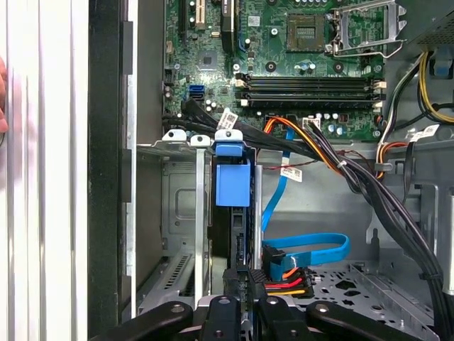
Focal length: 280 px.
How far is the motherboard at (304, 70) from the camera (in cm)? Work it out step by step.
Physical size ~ 24.4 cm
Opposite edges: (164, 70), (383, 70)
Size in the image = 383 - 164 = 219 px
Depth = focal length * physical size / size in the image = 280 * 24.4 / 219 = 31.2 cm
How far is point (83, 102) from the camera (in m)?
0.342
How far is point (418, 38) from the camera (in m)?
0.269
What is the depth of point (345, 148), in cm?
32.1
